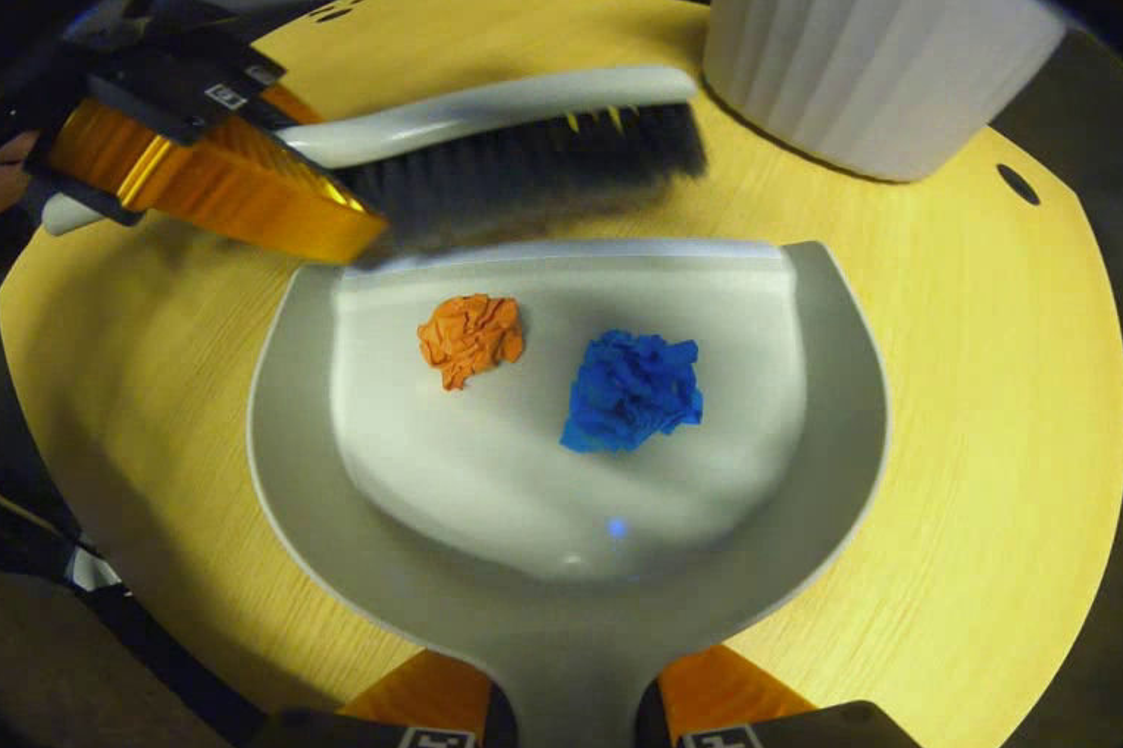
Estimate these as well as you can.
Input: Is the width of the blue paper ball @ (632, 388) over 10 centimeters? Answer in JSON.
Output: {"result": false}
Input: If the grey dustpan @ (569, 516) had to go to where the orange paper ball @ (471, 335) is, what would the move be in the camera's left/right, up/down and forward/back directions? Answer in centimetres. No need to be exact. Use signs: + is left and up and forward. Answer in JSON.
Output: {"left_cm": 4, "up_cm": 8, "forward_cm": 1}
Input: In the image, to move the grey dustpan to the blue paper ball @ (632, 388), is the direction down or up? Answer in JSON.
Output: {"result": "up"}
